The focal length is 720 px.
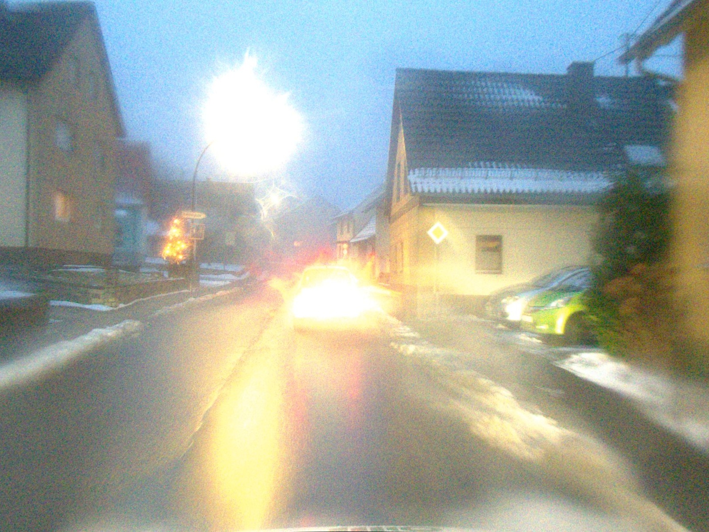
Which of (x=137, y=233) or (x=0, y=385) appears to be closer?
(x=0, y=385)

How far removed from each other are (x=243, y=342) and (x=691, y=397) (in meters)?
8.60

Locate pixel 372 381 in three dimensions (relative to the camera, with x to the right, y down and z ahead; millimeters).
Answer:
(226, 1412, 9165)

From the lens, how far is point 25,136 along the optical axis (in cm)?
2532

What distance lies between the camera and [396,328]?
15653mm

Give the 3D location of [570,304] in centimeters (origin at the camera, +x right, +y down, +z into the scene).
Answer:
(402, 68, 1334)

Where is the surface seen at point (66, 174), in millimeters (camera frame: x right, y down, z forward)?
(-11340, -3414, 28057)

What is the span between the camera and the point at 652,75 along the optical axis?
10.2 m

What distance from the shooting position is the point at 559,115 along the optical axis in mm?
21447

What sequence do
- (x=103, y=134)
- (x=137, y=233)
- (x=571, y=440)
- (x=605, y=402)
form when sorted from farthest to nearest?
(x=137, y=233) > (x=103, y=134) > (x=605, y=402) > (x=571, y=440)

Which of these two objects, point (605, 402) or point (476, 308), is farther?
point (476, 308)

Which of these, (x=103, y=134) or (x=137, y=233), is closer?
(x=103, y=134)

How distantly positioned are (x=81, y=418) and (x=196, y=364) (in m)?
3.74

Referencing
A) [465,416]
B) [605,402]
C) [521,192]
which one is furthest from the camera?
[521,192]

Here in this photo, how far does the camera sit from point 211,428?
6.82 m

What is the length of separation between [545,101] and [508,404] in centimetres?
1637

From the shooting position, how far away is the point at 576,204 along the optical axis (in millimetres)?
18905

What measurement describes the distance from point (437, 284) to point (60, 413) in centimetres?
1279

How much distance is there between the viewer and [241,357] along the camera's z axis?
37.8 feet

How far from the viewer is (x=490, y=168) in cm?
1931

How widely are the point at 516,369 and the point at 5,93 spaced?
22399 mm

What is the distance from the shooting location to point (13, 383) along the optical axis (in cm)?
885

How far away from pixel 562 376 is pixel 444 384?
5.01 feet
